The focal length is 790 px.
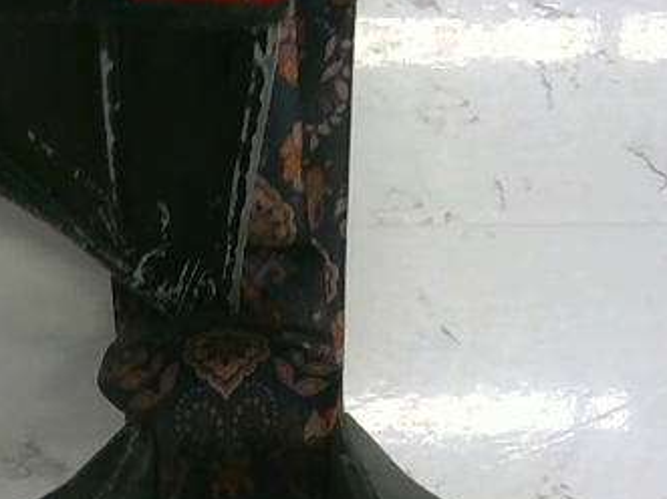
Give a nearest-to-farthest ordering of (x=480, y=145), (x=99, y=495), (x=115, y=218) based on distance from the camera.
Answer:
1. (x=99, y=495)
2. (x=115, y=218)
3. (x=480, y=145)

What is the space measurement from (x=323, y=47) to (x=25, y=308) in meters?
0.091

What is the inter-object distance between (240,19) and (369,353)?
0.107 m

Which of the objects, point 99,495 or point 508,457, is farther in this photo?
point 508,457

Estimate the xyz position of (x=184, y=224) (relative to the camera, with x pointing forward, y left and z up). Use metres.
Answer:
(0.149, 0.028, 0.005)

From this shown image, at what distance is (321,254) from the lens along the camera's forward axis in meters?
0.166

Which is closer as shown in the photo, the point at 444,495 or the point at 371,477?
the point at 371,477

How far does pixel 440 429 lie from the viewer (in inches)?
7.68

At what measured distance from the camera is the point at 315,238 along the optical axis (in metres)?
0.166

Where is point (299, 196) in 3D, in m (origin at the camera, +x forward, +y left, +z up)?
(0.162, 0.007, 0.011)

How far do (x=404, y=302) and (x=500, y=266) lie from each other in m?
0.025

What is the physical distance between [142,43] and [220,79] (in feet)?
0.044

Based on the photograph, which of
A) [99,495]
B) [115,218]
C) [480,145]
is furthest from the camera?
[480,145]

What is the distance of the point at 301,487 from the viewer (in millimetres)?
132

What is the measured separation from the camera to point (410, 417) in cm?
19.4

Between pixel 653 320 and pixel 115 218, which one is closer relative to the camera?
pixel 115 218

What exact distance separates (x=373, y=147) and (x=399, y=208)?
15mm

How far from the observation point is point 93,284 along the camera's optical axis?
0.598 ft

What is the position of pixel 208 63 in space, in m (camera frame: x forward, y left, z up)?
(0.127, 0.020, 0.029)

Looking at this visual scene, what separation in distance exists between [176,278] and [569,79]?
10.3 cm

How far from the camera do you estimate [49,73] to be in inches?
4.96

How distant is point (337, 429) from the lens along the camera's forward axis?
0.434ft

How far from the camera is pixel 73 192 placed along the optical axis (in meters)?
0.141
